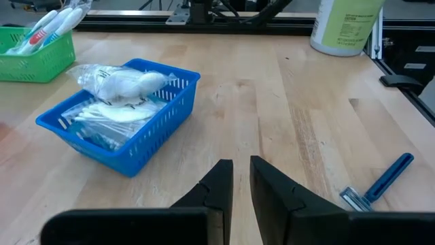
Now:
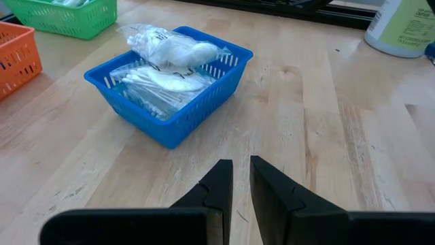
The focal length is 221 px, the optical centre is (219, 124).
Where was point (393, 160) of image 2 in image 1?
[340, 153]
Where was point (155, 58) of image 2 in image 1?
[102, 94]
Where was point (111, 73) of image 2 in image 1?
[62, 115]
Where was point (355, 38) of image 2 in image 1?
[303, 44]
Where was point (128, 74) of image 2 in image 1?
[80, 113]
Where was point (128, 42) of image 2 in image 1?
[79, 82]
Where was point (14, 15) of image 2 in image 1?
out of view
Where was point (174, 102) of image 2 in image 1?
[127, 132]
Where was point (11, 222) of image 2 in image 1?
out of view
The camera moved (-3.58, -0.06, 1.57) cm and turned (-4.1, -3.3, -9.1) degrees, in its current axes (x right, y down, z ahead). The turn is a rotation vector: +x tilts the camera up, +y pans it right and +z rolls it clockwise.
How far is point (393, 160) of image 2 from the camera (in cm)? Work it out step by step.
Same point in image 1: (340, 153)
Lens distortion: small
Without the rotation = (340, 153) rotated by (4.1, 3.3, 9.1) degrees = (351, 158)
Parallax in x = 351 - 393 = -42 px
Pixels from centre = 351 - 219 = 132 px
Depth = (focal length × move right - pixels from centre × move ahead) / parallax = (221 × (-3.58) - 132 × 1.57) / (-42) = (-791.18 - 207.24) / (-42) = -998.42 / (-42) = 23.8 cm
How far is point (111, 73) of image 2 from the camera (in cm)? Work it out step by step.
Same point in image 1: (62, 115)
Lens distortion: small
Without the rotation = (62, 115) rotated by (4.1, 3.3, 9.1) degrees = (84, 77)
Parallax in x = 84 - 111 = -27 px
Pixels from centre = 84 - 219 = -135 px
Depth = (focal length × move right - pixels from centre × move ahead) / parallax = (221 × (-3.58) - (-135) × 1.57) / (-27) = (-791.18 - (-211.95)) / (-27) = -579.23 / (-27) = 21.5 cm
